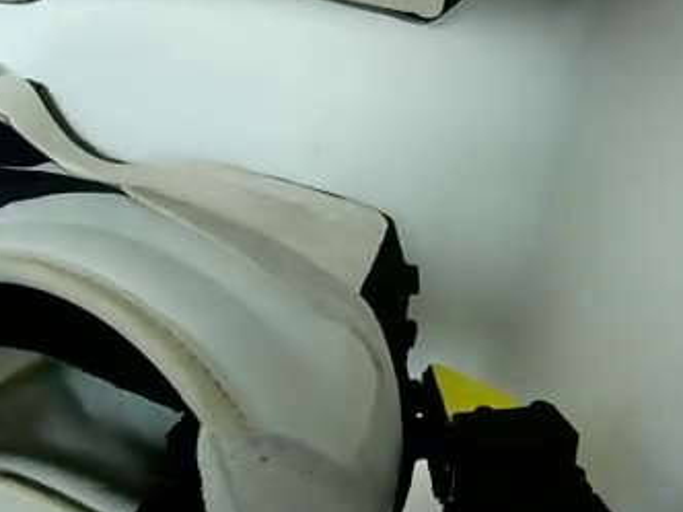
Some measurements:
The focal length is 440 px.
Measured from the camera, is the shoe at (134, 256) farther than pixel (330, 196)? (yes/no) no
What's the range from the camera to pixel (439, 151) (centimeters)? 13.5 cm
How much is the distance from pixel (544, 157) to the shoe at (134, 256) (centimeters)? 12.6 cm
